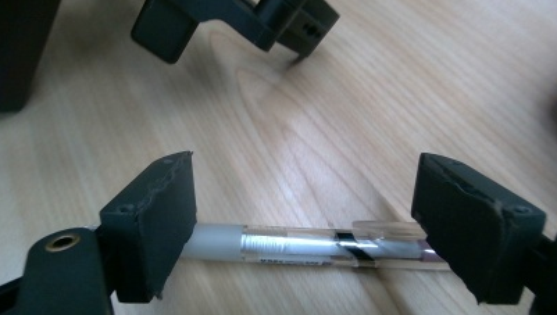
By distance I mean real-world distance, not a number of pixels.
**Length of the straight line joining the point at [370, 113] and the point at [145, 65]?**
About 10.4 cm.

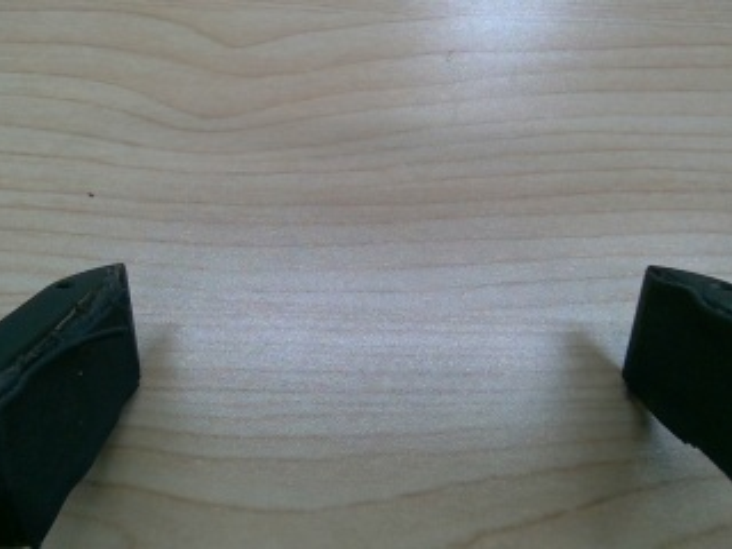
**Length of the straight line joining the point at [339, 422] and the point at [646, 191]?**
About 8.5 cm.

